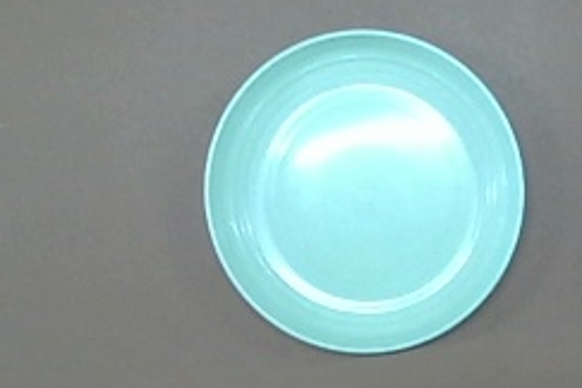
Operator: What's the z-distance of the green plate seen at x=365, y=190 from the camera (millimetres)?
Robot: 585
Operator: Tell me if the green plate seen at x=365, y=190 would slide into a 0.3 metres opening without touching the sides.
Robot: Yes
